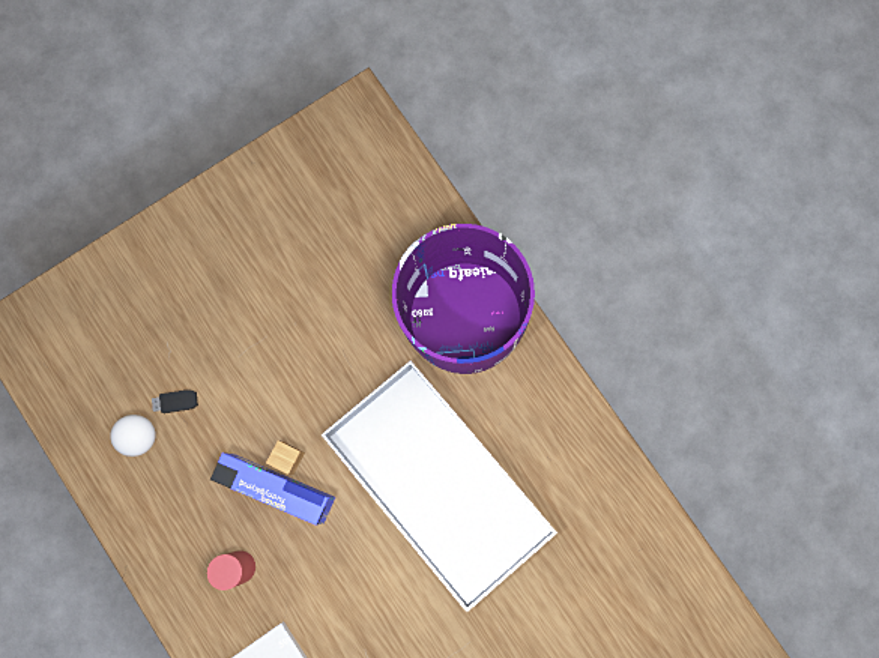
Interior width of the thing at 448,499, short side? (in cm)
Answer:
approximately 11.3 centimeters
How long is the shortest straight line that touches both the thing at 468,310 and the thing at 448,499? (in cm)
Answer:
approximately 1.2 centimeters
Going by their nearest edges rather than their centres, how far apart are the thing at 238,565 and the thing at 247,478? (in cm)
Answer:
approximately 5.7 centimeters
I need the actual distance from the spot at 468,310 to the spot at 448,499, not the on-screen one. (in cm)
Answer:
approximately 20.1 centimeters
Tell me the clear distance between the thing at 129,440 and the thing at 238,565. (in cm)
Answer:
approximately 13.5 centimeters
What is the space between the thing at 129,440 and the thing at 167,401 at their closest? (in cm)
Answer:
approximately 1.1 centimeters
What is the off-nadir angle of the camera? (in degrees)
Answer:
approximately 11 deg
